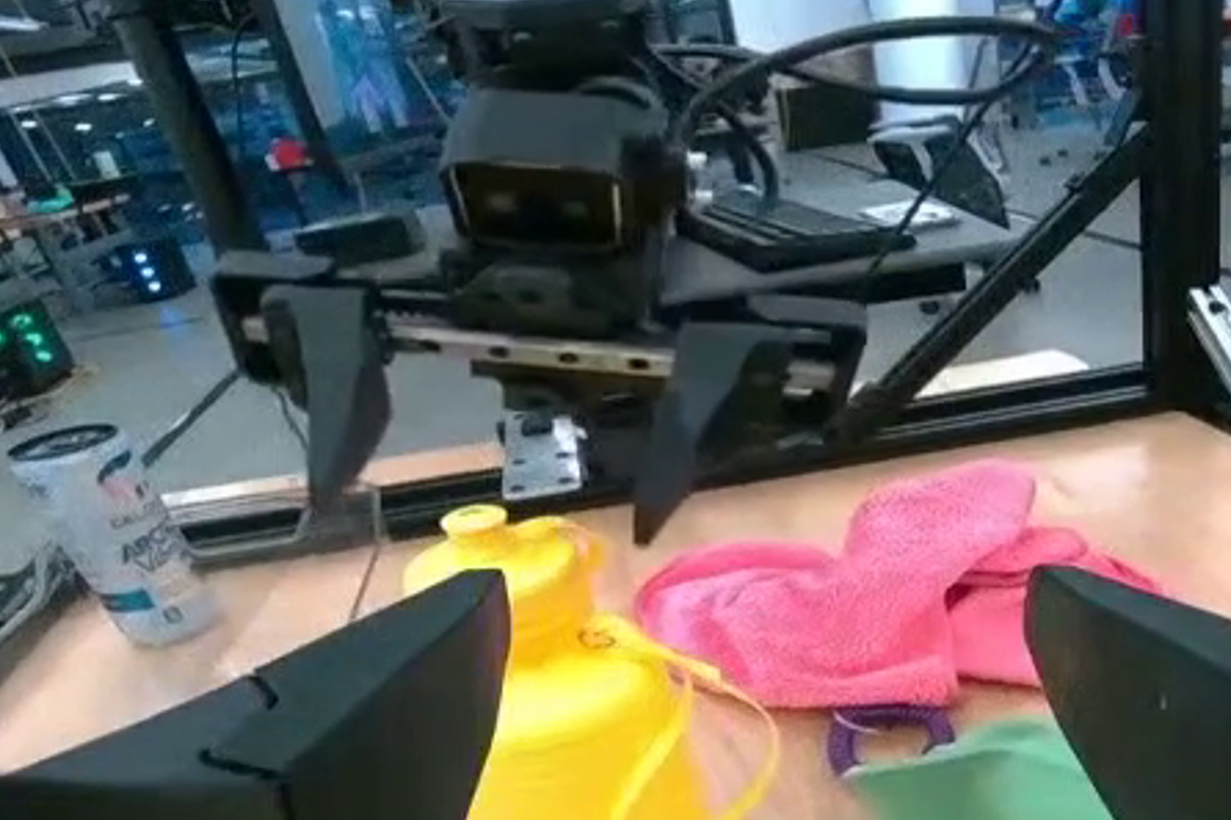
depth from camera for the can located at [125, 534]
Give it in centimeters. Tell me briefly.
Measured from the camera, the can located at [125, 534] is 48.7 centimeters away.

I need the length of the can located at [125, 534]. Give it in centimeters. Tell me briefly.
End to end, the can located at [125, 534] spans about 13.7 centimeters.

